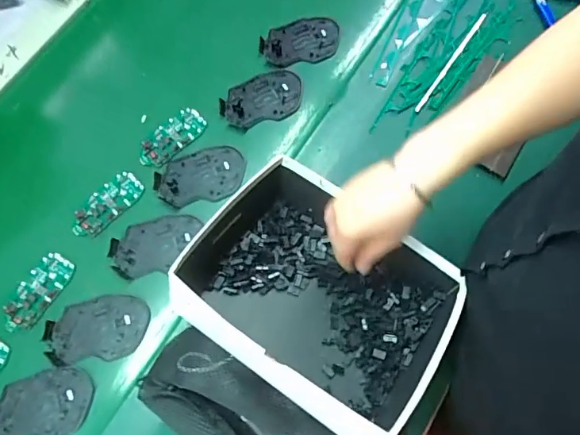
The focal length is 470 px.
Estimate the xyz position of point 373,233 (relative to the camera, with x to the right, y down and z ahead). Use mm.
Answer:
(74, 14, 412)

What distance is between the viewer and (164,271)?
56.3 cm

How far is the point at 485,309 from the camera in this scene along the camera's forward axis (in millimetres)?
385

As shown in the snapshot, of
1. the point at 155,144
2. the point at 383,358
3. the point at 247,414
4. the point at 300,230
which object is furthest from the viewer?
the point at 155,144

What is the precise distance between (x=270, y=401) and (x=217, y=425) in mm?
55

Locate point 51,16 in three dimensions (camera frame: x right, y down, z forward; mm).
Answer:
(-339, -285, 668)

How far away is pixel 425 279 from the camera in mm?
513

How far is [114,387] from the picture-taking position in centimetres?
52.0

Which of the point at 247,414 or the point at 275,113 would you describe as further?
the point at 275,113

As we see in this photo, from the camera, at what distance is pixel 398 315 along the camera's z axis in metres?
0.509

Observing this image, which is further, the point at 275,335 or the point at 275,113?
the point at 275,113

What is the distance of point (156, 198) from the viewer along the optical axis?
586 mm

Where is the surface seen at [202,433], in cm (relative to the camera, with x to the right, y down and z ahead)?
(-8.5, 20.9, 45.2)

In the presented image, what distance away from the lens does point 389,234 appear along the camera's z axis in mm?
415

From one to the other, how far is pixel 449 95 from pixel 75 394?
588mm

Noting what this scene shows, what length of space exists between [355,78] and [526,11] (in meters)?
0.277

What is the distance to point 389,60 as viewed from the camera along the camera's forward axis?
641 millimetres

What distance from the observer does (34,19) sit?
2.193ft

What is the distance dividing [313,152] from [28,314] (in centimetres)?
39.2

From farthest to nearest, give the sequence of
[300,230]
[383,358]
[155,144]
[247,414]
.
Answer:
[155,144]
[300,230]
[383,358]
[247,414]

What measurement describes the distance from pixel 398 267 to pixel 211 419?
0.254 m

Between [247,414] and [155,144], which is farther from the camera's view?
[155,144]

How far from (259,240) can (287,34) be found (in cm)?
31.5
